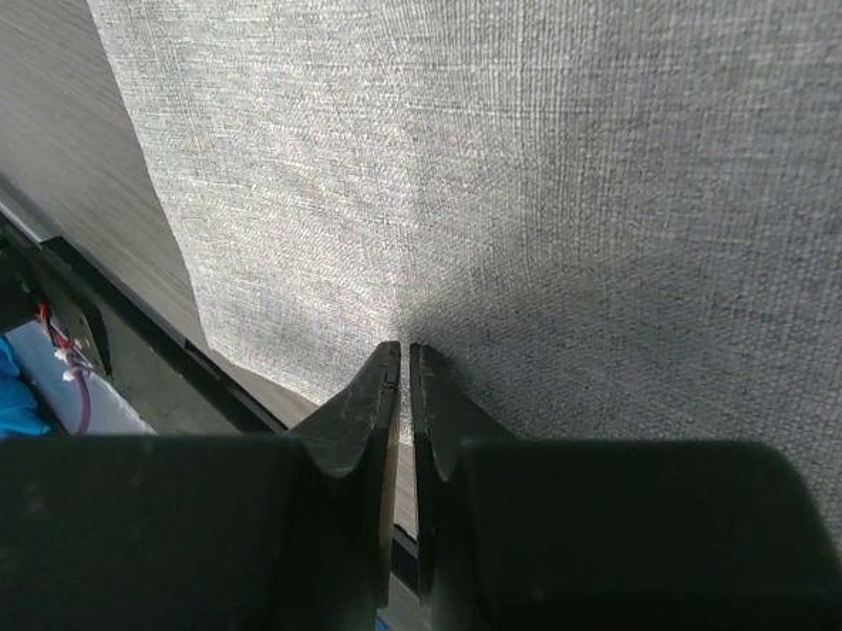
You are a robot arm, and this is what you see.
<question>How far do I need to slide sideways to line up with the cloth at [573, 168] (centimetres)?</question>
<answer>My estimate is 3.1 centimetres to the right.</answer>
